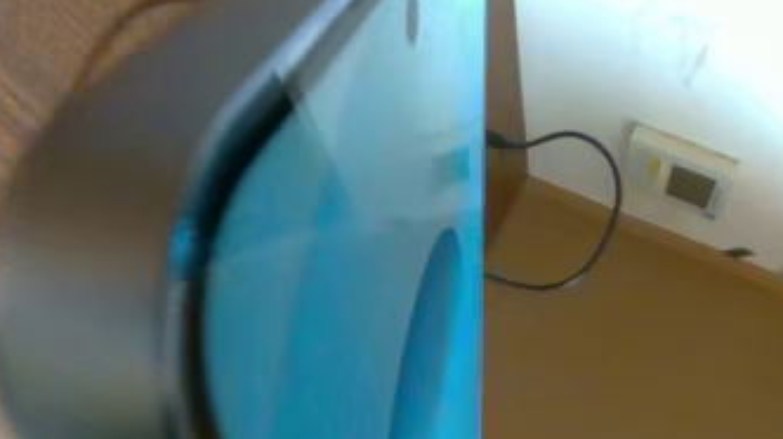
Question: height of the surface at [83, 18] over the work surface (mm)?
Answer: Around 0 mm.

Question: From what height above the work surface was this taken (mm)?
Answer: Around 262 mm.

